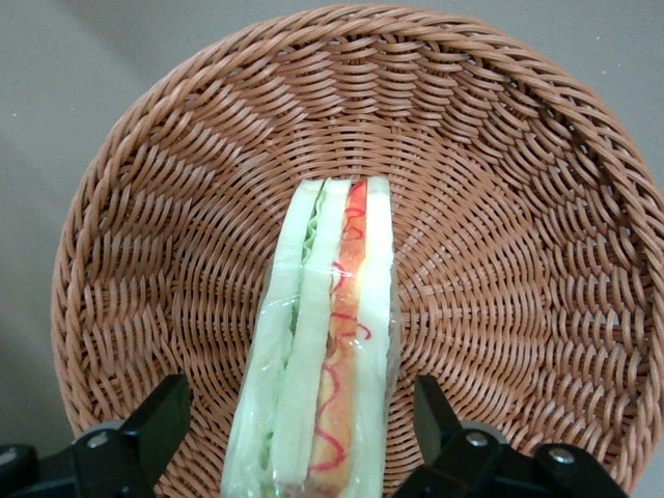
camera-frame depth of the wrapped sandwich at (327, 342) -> 0.146 m
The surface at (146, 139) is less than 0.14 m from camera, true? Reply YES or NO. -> NO
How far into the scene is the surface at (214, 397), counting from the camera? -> 0.232 m
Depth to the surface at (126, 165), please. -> 0.188 m
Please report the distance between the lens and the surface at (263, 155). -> 0.224 m
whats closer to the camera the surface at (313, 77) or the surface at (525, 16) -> the surface at (313, 77)
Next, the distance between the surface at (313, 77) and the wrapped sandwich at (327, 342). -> 0.129 m
